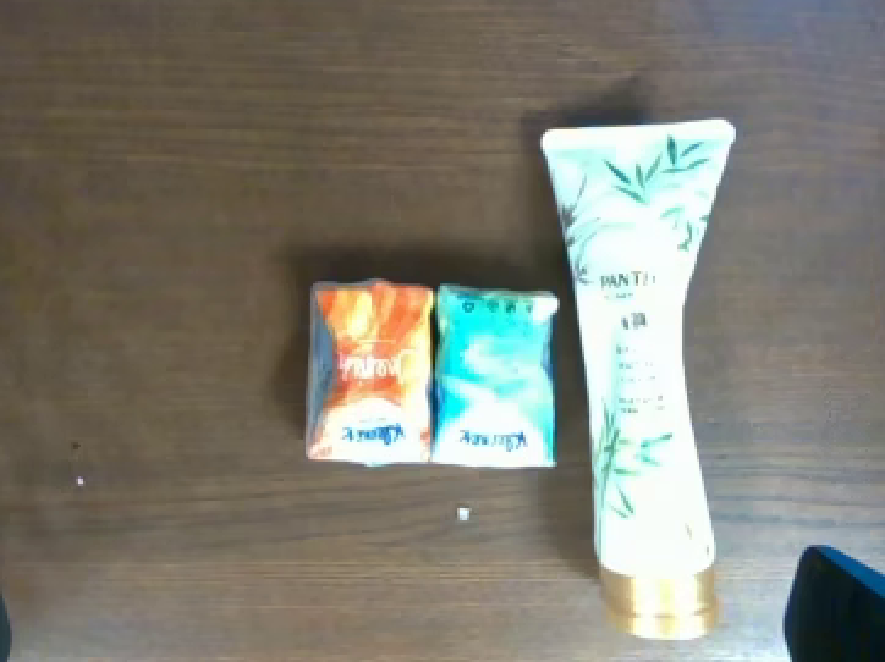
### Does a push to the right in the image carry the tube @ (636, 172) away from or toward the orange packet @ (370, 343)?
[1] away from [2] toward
[1]

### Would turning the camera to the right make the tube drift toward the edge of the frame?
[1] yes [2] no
[2]

